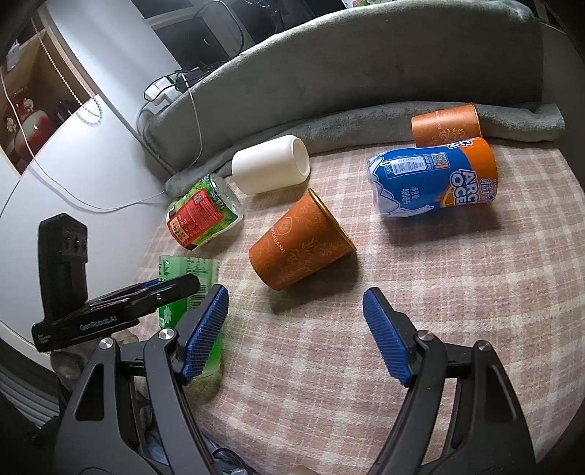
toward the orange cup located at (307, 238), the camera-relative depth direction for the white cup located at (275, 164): closer
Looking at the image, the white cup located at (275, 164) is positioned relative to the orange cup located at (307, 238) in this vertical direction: up.
